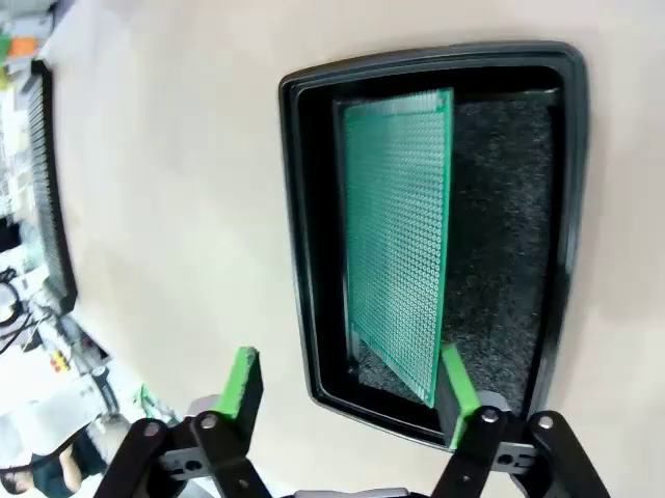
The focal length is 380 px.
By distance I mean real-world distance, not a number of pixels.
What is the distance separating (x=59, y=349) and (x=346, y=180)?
2271 millimetres

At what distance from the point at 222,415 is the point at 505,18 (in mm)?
187

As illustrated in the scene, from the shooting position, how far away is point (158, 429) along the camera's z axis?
95mm

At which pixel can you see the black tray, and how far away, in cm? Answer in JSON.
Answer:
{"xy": [296, 208], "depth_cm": 18.7}

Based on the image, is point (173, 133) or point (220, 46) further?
point (173, 133)

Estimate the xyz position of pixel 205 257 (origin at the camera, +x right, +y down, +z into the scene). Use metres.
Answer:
(-0.108, 0.000, 0.303)

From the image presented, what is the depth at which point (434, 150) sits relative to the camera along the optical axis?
5.40 inches

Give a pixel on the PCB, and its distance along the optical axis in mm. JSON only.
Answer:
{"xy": [400, 239], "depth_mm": 166}

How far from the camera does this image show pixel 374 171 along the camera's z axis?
0.17 meters

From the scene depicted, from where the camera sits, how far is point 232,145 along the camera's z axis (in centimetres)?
24.6

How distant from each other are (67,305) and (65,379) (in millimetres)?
1609

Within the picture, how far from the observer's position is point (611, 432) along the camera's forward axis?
0.15m

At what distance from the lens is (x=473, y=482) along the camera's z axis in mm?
72

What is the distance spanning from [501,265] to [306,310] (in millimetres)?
105

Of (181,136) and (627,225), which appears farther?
(181,136)

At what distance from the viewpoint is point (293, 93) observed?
6.60 inches

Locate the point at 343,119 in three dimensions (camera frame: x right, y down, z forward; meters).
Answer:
(0.005, -0.071, 0.184)

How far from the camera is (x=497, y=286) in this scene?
15.6cm

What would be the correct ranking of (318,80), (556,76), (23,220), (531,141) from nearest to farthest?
(556,76) → (531,141) → (318,80) → (23,220)
